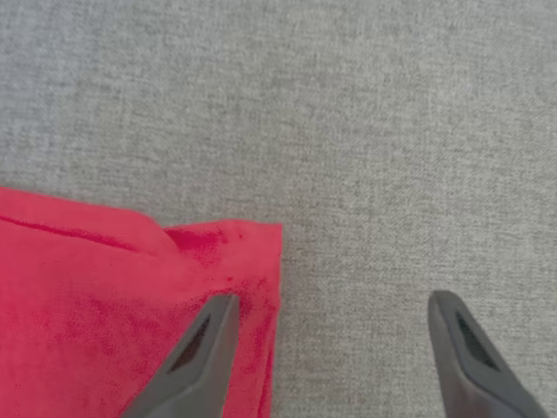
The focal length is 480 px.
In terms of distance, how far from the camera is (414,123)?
14.3 centimetres

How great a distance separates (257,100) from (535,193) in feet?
0.287

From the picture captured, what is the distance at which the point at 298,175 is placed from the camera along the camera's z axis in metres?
0.136

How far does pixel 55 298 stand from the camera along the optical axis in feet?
0.417

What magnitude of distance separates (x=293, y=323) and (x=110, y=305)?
0.047 meters

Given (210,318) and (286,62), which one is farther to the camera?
(286,62)

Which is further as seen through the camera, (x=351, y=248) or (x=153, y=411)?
(x=351, y=248)

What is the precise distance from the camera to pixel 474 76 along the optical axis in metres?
0.148

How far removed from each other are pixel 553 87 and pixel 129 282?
5.56 inches

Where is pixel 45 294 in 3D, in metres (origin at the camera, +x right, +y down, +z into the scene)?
(-0.059, 0.022, 0.127)

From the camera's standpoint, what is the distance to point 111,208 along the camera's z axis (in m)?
0.130

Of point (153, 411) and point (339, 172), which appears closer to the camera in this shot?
point (153, 411)

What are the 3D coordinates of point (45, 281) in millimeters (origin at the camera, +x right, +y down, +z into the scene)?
(-59, 19, 128)

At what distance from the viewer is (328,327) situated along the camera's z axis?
4.95 inches

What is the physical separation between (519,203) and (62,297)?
0.131 m

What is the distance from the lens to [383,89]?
0.474 ft

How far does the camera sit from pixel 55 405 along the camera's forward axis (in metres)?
0.121

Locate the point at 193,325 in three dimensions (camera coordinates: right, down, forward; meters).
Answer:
(-0.017, 0.024, 0.098)

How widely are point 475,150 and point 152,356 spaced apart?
0.359 ft

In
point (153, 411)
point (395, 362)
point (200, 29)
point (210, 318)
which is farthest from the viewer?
point (200, 29)

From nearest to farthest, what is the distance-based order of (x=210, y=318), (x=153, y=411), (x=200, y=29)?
(x=153, y=411), (x=210, y=318), (x=200, y=29)

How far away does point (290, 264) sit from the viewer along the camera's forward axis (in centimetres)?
12.9

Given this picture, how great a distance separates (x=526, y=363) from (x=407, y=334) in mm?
38
